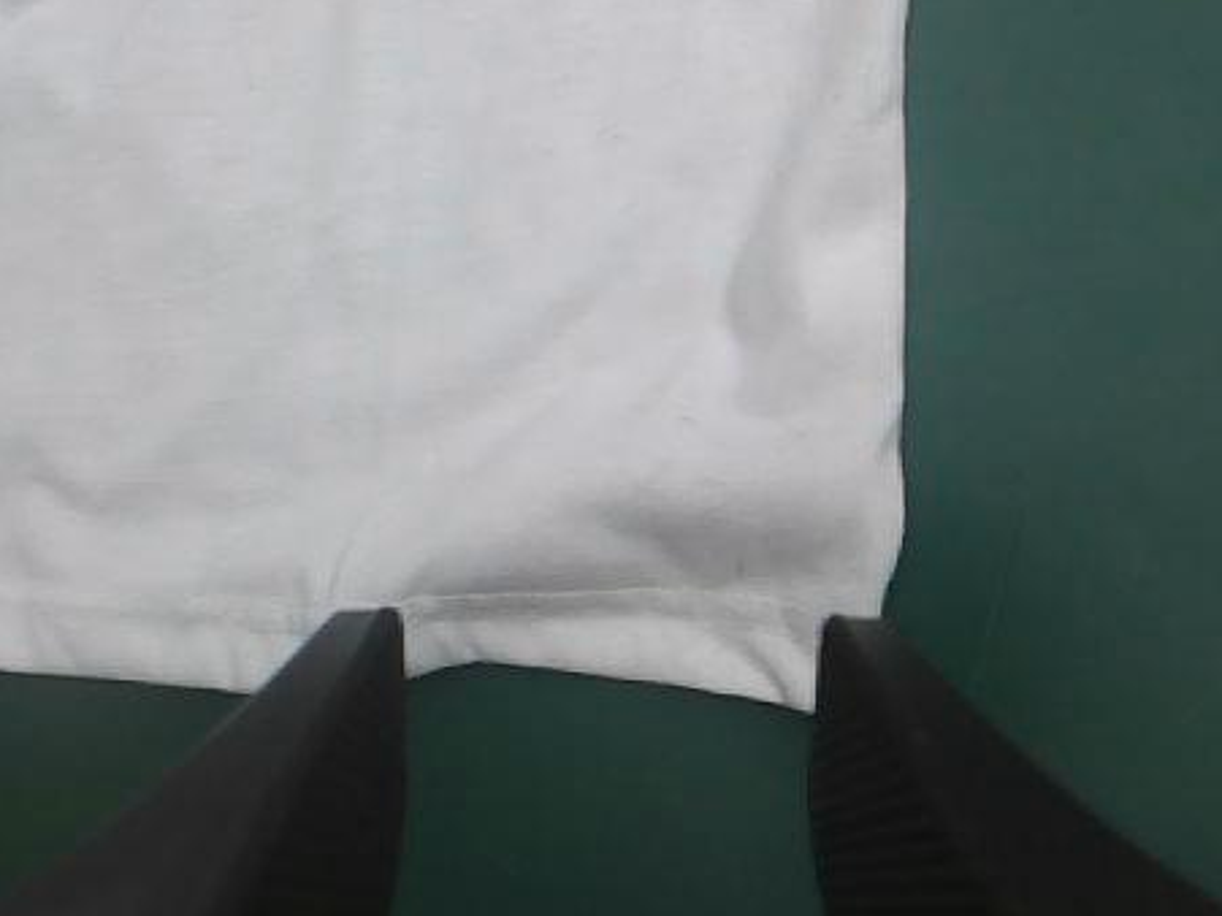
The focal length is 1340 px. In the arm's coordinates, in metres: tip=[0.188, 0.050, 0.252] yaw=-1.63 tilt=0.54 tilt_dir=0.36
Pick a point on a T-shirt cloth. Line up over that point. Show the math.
T-shirt cloth: pixel (299, 196)
Where the gripper would land: (783, 612)
Error right in the picture ~ -0.114 m
Error up in the picture ~ 0.093 m
Picture right, in the arm's axes = (cos(yaw), sin(yaw)) = (cos(-1.63), sin(-1.63)) = (-0.059, -0.998)
Picture up, in the arm's axes = (-sin(yaw), cos(yaw)) = (0.998, -0.059)
Move = error right * picture right + error up * picture up = -0.114 * (-0.059, -0.998) + 0.093 * (0.998, -0.059) = (0.100, 0.108) m
Goal = tip + move = (0.188, 0.050) + (0.100, 0.108) = (0.288, 0.158) m
Distance to move = sqrt(0.100**2 + 0.108**2) = 0.147 m
Lined up before the move (within 0.02 m)? 0.147 >= 0.02, so no
